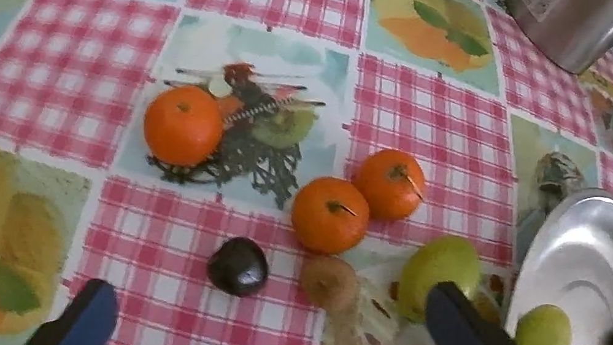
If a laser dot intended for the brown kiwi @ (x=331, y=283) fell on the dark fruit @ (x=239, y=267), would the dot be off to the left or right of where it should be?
left
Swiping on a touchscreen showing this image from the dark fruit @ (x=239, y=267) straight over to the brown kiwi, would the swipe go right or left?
right
